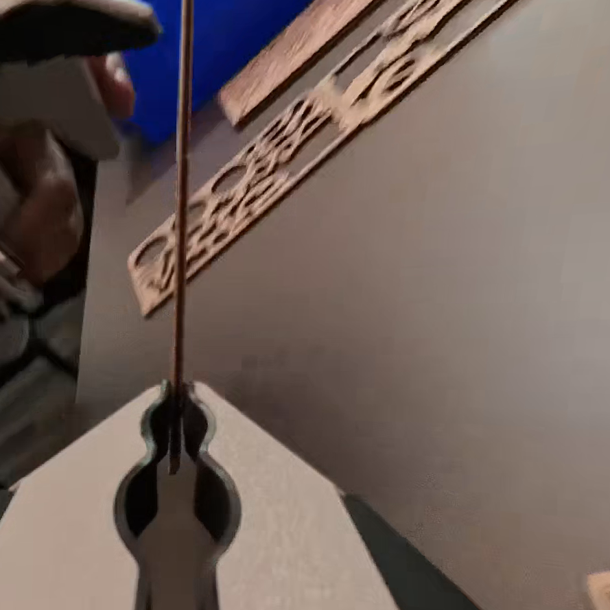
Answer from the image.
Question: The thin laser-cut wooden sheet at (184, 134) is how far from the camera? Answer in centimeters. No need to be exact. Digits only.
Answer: 30

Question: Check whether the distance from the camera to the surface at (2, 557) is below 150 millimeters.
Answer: Yes

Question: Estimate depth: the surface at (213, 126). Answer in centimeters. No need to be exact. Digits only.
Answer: 50

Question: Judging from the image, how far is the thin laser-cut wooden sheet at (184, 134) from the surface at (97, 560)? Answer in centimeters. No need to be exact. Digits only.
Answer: 26

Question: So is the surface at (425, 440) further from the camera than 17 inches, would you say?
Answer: No

